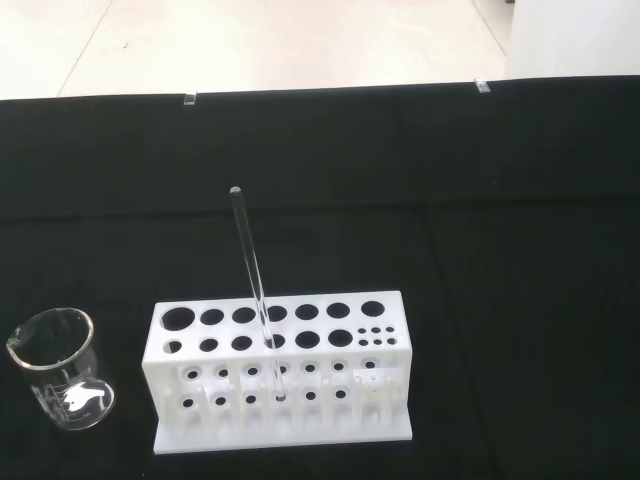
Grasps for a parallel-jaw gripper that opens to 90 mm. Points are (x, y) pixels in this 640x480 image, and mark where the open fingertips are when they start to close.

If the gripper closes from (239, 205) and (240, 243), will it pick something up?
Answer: Yes

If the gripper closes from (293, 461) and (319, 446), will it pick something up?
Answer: No

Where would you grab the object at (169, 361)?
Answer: [[219, 225], [262, 218]]

